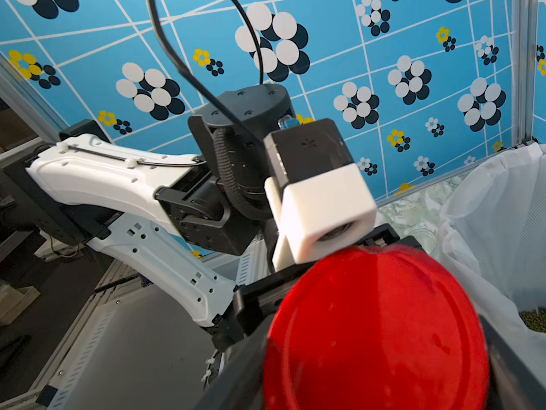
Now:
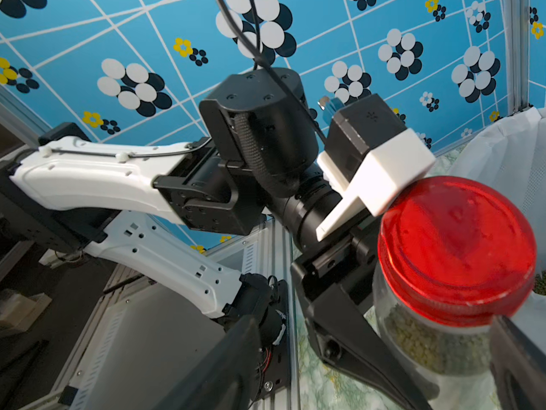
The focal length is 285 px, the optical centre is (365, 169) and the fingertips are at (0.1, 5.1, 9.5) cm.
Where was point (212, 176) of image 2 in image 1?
[211, 194]
